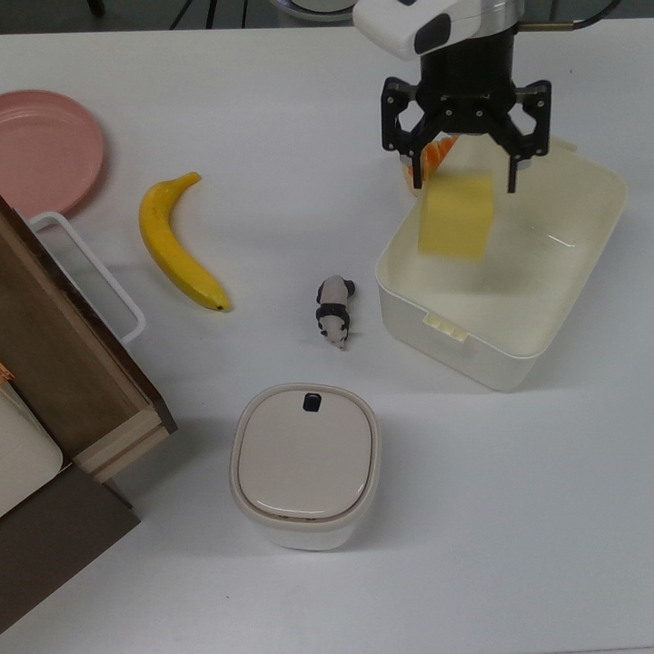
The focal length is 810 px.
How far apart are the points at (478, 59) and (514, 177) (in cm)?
14.2
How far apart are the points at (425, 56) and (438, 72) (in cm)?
1.7
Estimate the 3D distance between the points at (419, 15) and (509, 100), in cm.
13.3
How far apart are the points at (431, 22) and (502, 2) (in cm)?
5.7
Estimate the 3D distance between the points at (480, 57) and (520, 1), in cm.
4.8
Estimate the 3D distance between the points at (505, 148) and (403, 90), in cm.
10.1
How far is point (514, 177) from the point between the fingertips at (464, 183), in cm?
4.8
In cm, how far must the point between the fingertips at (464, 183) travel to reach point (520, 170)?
5.6
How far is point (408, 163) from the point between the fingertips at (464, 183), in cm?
5.7
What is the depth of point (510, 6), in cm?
58.7
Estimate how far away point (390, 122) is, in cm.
69.7
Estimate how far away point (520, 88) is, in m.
0.671
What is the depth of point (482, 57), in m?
0.614
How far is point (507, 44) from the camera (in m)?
0.621
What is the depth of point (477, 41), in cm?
61.0
